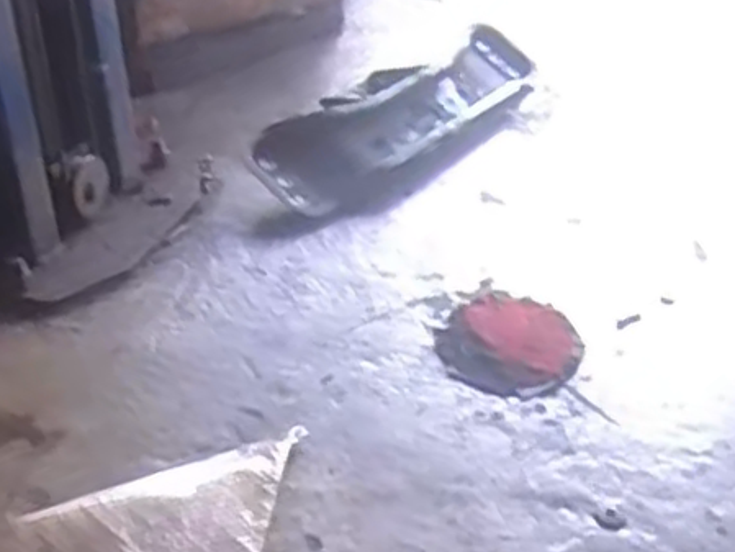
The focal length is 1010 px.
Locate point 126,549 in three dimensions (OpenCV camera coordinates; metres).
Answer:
(-0.219, 0.250, 0.954)

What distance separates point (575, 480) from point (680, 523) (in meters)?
0.114

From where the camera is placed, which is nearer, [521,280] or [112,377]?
[112,377]

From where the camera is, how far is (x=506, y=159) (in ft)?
5.470

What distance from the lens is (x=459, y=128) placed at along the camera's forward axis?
1.719 m

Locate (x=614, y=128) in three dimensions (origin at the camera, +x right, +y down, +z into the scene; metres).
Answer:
(0.444, -0.265, 1.780)

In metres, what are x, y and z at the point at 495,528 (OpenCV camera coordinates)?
(0.129, 0.252, 1.015)

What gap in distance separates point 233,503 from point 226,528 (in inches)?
1.12

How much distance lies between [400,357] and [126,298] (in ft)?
1.105

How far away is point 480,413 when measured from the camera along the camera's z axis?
1.156 meters

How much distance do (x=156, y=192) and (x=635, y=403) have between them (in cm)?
74.8

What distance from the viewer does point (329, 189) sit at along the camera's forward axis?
1.502m

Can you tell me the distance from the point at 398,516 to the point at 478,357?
26.4 centimetres

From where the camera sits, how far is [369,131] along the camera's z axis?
1612 millimetres

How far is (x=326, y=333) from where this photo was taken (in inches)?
49.10

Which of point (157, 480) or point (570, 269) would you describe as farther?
point (570, 269)

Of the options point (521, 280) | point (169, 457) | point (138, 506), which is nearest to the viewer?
point (138, 506)

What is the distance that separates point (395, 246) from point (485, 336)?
0.232 m

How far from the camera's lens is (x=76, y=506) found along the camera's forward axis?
0.974m

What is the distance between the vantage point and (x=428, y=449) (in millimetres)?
1109

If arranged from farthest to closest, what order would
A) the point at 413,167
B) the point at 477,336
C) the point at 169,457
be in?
the point at 413,167, the point at 477,336, the point at 169,457

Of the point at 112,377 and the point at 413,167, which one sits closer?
the point at 112,377

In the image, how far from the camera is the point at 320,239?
143.1cm
